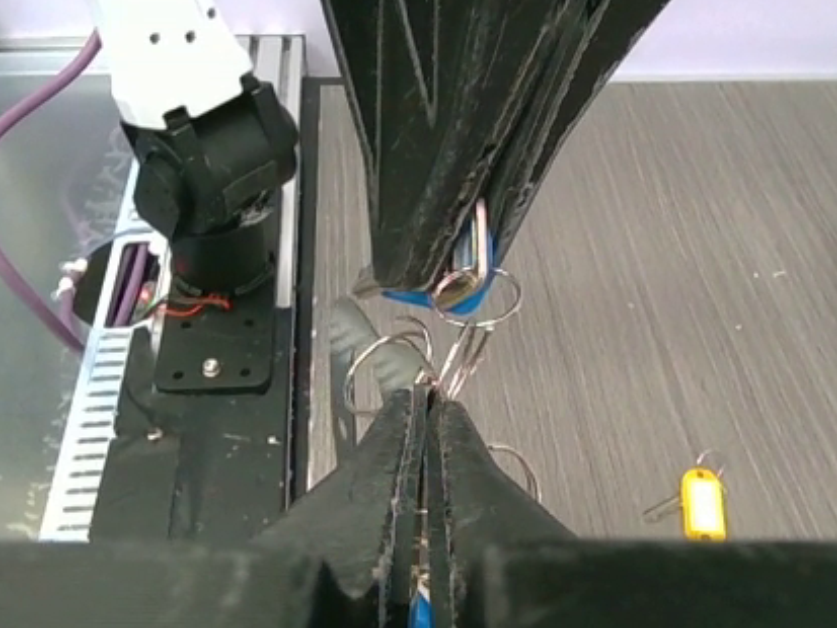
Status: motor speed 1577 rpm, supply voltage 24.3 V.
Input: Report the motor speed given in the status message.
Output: The motor speed is 1577 rpm.
Input: Would the gripper have to move left or right to meet the point at <702, 503>?
Output: Right!
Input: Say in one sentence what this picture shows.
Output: Black robot grippers hold metal rings and small items above a grey wood-grain table, with a yellow tag lying nearby.
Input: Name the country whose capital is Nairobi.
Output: Kenya
Input: How far into the scene is the point at <702, 503>, counting from the camera?
Output: Estimated at 17.4 inches.
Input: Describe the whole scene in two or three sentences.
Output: Two black grippers meet over a grey wood-grain tabletop, with metal rings and a blue-edged item caught between their fingers. A yellow tag with a metal ring lies on the table to the right. On the left are a black and white robotic joint on a metal rail, purple cables and a white slotted duct.
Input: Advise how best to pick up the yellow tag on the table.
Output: Grip its flat yellow body gently by the sides.
